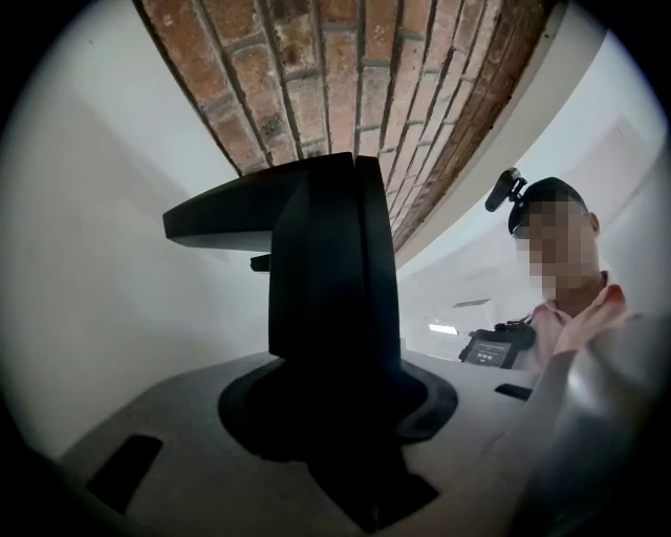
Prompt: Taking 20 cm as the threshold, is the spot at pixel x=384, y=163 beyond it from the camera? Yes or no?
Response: Yes

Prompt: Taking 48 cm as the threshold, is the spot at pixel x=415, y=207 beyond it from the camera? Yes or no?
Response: Yes

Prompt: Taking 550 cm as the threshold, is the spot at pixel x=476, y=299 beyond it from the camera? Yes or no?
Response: No

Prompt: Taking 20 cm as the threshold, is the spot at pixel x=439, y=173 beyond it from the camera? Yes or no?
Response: Yes

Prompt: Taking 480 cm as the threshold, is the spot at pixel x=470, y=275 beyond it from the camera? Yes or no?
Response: No

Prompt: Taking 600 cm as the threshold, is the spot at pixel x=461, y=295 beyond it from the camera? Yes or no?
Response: No

